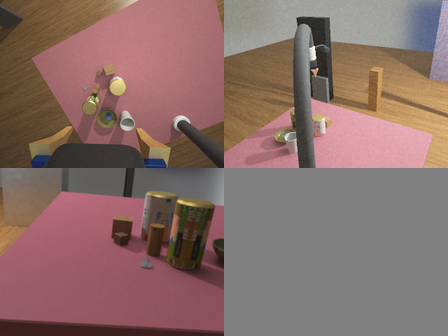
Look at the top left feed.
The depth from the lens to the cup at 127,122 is 19 inches.
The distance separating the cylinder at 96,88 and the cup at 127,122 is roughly 10 inches.
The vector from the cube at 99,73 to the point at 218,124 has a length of 73 inches.
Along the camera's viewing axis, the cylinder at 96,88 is 17 inches out.
